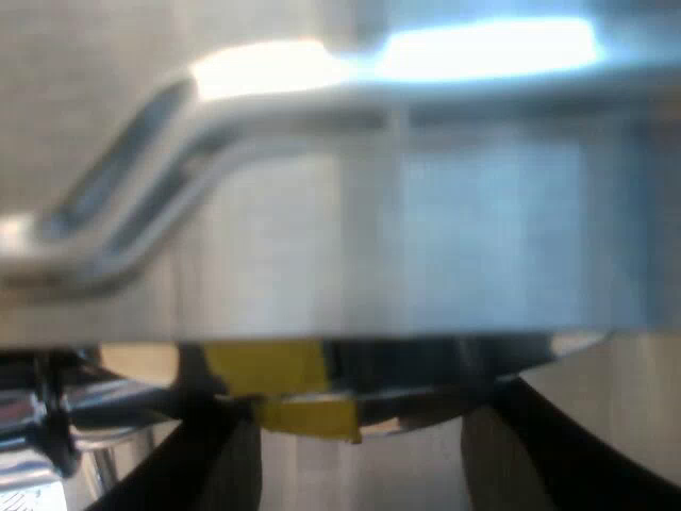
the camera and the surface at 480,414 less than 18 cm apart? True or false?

true

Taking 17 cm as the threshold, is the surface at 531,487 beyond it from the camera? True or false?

false

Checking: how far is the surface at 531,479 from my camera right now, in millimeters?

It's roughly 75 mm from the lens.

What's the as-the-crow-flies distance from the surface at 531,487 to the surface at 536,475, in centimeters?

That's roughly 0.3 cm.

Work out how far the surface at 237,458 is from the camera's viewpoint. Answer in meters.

I'd say 0.089 m.

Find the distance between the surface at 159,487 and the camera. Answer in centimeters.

It's about 7.2 cm away.

